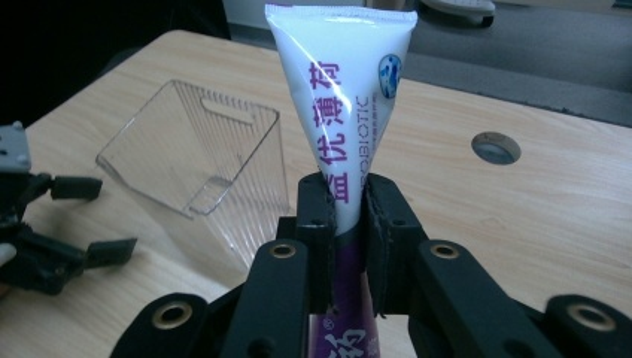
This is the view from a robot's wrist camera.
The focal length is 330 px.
**From the camera, how far is the white toothpaste tube at [345, 112]?**
Somewhere near 8.1 centimetres.

**What's the range from the camera to point [512, 51]?**
About 144.5 centimetres.

**Which one is deeper in the image, point [121, 236] or point [239, 212]?**
Point [121, 236], by depth.

**Is the gap between the camera and point [204, 114] smaller than 10 centimetres? Answer yes or no.**
No.

